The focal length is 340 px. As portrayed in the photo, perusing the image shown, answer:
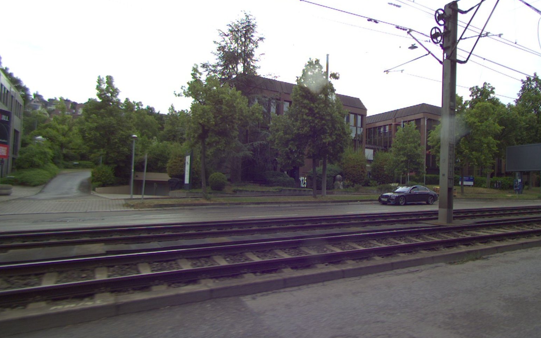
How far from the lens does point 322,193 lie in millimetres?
26542

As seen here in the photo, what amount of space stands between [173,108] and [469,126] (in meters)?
50.9

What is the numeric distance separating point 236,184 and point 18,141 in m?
32.3

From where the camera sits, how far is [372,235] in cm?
855

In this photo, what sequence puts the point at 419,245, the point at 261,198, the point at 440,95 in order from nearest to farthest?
1. the point at 419,245
2. the point at 440,95
3. the point at 261,198

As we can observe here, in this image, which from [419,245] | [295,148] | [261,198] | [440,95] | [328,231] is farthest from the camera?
[295,148]

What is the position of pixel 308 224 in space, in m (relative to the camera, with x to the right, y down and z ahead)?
(1.11, 1.58, 10.04)

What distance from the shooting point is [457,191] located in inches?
1344

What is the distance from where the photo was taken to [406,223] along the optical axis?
407 inches

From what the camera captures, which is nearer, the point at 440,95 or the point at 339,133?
the point at 440,95

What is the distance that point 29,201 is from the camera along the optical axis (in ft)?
65.5

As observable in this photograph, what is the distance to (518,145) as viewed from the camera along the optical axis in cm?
3672

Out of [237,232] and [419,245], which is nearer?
[419,245]

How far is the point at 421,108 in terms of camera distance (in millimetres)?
47125

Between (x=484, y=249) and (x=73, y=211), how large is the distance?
57.1ft

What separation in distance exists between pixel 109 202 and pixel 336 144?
49.3ft

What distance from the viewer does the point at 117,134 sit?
107ft

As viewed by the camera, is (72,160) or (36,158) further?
(72,160)

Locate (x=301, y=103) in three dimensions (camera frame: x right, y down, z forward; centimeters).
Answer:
(222, -454, 2468)

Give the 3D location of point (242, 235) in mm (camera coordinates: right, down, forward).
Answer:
(-642, 1500, 8051)

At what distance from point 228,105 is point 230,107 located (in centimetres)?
19

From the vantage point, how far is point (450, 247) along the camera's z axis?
6.42 m

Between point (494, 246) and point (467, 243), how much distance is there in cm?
55
